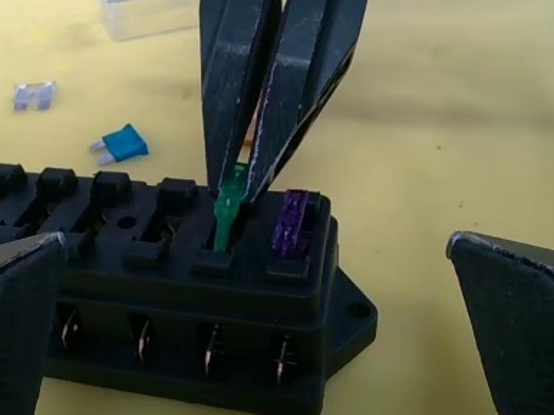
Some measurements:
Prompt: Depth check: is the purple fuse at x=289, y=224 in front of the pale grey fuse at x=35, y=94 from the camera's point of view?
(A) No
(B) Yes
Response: B

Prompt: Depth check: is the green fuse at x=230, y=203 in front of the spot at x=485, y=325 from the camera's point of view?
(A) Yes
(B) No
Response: B

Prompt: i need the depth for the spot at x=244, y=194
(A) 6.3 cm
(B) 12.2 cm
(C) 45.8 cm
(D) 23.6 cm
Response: B

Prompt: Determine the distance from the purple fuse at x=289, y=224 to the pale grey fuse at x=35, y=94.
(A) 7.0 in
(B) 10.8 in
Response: A

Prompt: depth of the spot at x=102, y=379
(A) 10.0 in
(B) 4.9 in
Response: B

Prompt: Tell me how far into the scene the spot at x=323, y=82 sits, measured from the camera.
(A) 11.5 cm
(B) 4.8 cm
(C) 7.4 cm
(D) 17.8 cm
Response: A

